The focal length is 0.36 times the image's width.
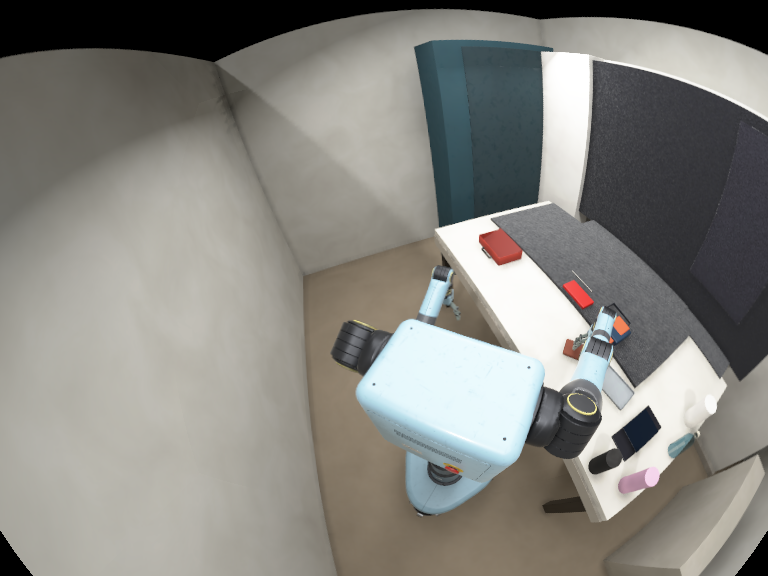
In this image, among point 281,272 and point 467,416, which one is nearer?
point 467,416

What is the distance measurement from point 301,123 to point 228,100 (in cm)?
69.0

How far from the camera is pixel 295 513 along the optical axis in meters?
1.00

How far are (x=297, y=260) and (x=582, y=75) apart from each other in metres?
3.06

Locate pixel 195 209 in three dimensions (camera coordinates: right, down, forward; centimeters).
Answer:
(-91.7, -38.2, 107.5)

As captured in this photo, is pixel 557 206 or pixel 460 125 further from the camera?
pixel 557 206

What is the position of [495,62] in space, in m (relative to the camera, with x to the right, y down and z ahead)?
(0.762, -1.540, 1.311)

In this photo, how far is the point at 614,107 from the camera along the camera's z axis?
0.99 metres

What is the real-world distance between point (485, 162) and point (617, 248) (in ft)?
3.79

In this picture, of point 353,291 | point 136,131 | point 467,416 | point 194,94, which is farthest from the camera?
point 353,291

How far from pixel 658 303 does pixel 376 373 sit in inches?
64.58

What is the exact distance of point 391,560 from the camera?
1005 mm

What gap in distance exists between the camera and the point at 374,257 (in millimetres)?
2989

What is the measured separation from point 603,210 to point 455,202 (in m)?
1.16

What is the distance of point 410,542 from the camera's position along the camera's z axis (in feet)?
3.53

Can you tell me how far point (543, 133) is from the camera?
1720 millimetres

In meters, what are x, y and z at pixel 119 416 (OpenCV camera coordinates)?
(-0.673, 0.327, 0.405)

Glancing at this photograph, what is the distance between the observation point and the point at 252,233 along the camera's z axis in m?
1.79

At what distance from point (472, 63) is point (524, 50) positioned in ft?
1.58

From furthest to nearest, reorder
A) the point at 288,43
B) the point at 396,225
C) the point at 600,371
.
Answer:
the point at 396,225 → the point at 288,43 → the point at 600,371

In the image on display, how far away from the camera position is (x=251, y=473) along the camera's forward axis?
0.86m

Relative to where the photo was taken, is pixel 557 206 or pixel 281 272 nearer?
pixel 557 206

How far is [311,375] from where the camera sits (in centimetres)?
205.6
